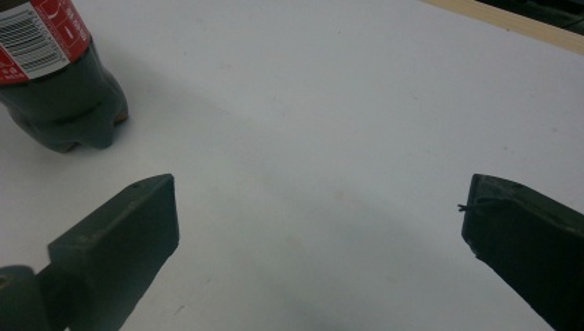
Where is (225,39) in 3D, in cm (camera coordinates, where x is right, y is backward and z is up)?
(-6.2, -28.0, 11.8)

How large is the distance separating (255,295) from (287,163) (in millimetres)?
86

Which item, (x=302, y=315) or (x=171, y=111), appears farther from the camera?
(x=171, y=111)

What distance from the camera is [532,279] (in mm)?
72

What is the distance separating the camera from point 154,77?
247mm

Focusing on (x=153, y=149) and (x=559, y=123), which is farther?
(x=559, y=123)

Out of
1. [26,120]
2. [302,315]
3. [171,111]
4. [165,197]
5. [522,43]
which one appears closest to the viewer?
[165,197]

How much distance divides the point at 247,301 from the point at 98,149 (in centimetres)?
14.5

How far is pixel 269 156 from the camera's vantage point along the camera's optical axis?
207mm

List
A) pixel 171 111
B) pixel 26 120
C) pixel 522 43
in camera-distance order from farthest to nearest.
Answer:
pixel 522 43
pixel 171 111
pixel 26 120

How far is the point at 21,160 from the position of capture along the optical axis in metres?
0.197

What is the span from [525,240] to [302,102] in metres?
0.184

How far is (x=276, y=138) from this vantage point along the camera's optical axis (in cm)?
21.5

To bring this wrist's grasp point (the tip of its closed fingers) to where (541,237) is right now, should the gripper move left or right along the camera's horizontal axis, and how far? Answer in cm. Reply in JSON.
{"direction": "right", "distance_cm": 4.9}

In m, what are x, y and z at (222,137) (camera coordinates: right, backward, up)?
(-0.049, -0.214, 0.020)

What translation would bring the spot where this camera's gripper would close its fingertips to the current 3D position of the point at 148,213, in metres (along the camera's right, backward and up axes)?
(-0.043, 0.040, -0.005)

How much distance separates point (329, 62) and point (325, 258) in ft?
0.568

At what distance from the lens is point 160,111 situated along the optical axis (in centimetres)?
22.6

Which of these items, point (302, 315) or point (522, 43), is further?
point (522, 43)

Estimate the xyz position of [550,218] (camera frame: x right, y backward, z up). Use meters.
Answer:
(0.058, -0.067, -0.012)

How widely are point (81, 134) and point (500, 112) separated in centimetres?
30.4

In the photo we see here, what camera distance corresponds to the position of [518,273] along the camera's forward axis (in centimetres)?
7.5

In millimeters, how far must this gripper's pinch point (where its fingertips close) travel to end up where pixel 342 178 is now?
90

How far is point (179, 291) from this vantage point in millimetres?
156

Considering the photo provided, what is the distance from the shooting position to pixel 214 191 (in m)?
0.190

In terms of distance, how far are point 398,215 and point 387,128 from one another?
0.231 ft

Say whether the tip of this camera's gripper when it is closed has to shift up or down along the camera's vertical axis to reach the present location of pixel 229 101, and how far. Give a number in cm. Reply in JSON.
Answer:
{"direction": "up", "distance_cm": 5.6}
